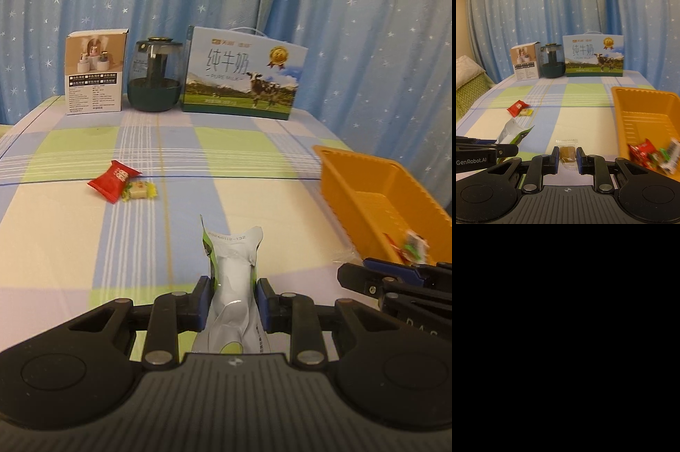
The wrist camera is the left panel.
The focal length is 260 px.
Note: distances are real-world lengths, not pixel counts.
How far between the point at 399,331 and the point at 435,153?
1.17 meters

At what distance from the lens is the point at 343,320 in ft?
0.26

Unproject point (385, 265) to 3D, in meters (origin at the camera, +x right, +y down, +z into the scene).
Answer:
(0.121, 0.030, 0.170)

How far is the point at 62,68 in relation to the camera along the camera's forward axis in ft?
2.28

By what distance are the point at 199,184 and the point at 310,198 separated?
0.17 metres

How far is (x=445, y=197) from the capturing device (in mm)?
840

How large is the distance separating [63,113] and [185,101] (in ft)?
0.94

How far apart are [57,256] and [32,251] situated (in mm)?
34

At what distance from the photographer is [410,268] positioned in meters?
0.15

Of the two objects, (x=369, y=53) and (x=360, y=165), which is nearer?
(x=360, y=165)

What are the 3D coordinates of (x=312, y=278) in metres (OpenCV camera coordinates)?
(0.094, 0.058, 0.270)

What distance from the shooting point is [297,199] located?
14.64 inches

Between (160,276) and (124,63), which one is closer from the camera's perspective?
(160,276)

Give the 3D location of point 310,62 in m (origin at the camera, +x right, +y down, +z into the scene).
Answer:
(0.263, -0.520, 0.676)

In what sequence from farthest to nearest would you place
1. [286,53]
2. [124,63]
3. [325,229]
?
[286,53]
[124,63]
[325,229]

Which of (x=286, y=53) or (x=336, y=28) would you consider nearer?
(x=286, y=53)

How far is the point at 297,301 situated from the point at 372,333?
3.6cm

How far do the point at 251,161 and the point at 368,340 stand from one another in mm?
391

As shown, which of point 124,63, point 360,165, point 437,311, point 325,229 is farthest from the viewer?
point 124,63

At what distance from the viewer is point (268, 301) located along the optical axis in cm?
10.6

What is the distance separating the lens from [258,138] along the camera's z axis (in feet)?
1.64

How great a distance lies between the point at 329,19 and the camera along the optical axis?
0.56 meters

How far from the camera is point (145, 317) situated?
0.09 metres
